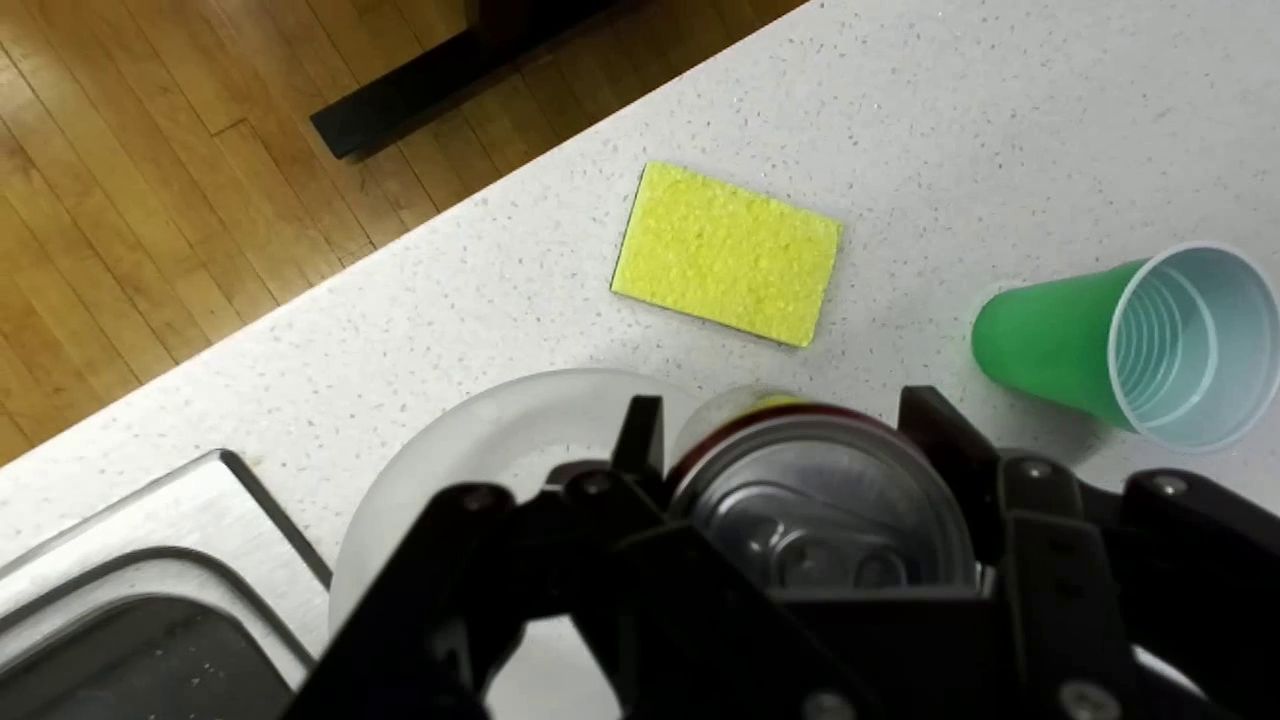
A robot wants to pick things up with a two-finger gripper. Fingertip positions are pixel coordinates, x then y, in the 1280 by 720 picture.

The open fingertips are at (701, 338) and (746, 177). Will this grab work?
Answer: Yes

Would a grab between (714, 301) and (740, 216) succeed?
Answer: No

